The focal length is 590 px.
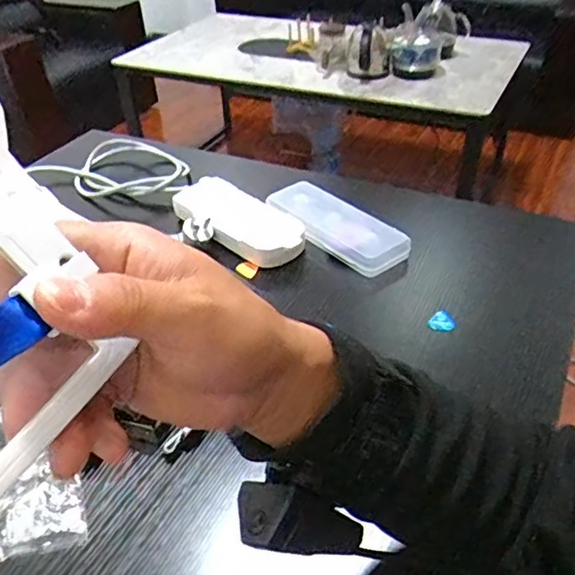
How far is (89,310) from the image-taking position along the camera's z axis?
18.8cm

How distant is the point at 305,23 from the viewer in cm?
212.7

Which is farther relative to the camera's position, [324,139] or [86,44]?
[86,44]

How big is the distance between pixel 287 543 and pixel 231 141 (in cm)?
259.9

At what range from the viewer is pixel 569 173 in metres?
2.371

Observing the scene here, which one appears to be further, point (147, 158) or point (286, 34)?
point (286, 34)

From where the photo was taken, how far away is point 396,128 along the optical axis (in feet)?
7.206

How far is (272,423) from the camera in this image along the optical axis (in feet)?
0.901

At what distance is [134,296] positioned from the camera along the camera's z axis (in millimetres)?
196

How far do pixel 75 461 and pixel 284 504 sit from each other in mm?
111

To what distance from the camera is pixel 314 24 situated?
82.46 inches

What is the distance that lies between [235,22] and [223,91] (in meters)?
0.294

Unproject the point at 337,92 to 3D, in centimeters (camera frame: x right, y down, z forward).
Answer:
(14.9, -58.0, 174.9)

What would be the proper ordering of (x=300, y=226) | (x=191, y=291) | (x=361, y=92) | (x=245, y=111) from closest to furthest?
(x=191, y=291), (x=300, y=226), (x=361, y=92), (x=245, y=111)

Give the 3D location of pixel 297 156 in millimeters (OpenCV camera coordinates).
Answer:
(38, -525, 2354)

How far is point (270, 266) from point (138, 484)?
29.1 cm

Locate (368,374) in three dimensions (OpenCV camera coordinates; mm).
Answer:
(39, 42, 286)

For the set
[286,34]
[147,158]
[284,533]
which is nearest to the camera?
[284,533]

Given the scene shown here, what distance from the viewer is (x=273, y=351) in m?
0.240

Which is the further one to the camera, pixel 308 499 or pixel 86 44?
pixel 86 44

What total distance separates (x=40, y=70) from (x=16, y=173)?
163.1 cm

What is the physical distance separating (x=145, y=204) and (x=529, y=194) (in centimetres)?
180.9

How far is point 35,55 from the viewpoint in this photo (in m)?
2.040
